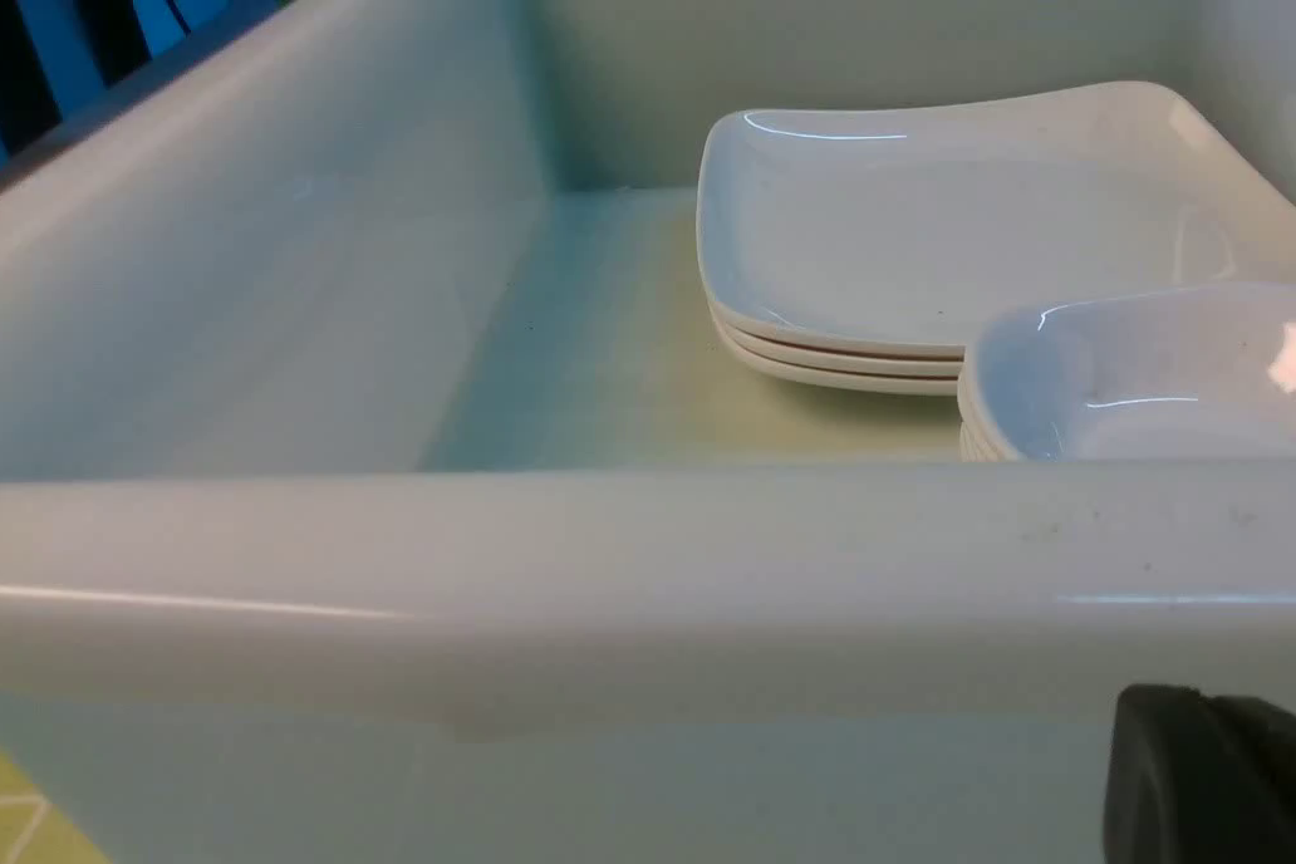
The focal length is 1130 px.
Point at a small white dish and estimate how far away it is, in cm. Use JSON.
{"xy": [896, 221], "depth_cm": 49.2}
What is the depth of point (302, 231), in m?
0.33
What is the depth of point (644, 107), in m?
0.58
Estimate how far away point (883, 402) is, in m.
0.42
